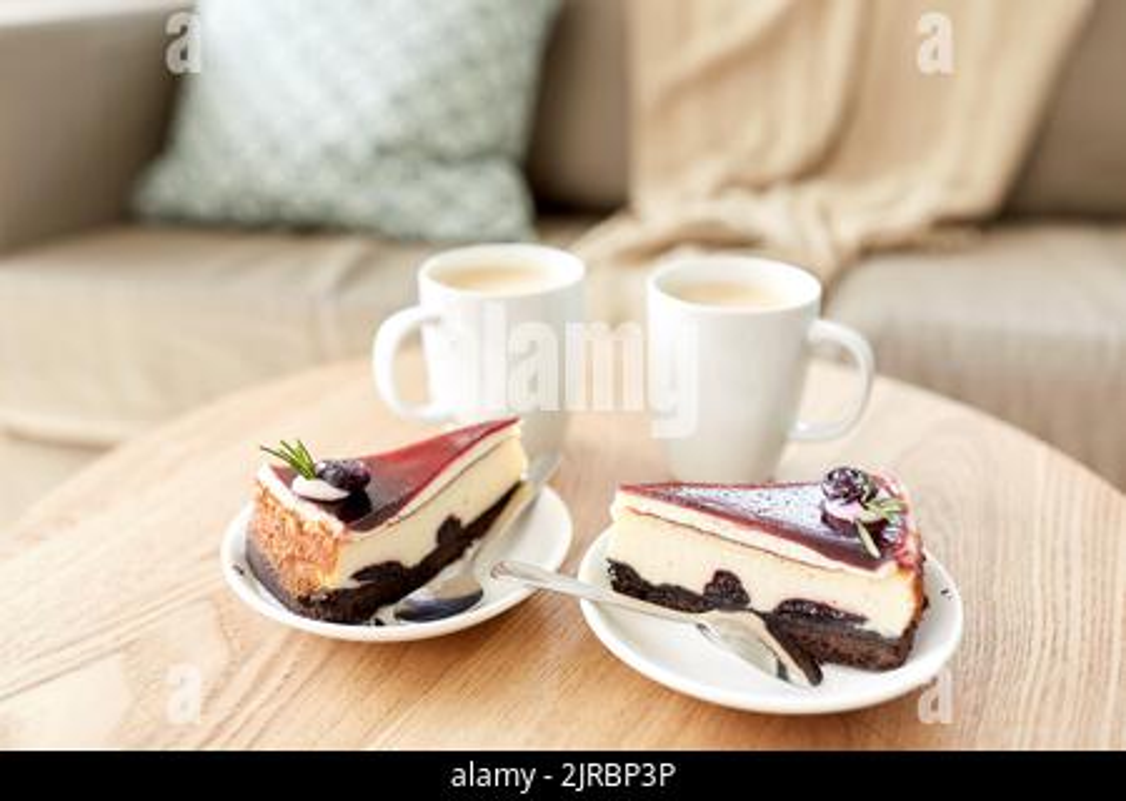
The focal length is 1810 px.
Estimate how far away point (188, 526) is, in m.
0.868
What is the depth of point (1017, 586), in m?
0.805
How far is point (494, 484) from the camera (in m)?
0.832
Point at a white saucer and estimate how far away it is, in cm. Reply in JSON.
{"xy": [744, 679], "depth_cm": 72.1}
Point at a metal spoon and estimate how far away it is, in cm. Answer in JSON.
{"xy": [709, 624], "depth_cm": 75.0}
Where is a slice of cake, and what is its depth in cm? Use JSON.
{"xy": [781, 559], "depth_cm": 74.7}
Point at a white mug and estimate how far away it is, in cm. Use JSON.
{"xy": [739, 366], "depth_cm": 85.5}
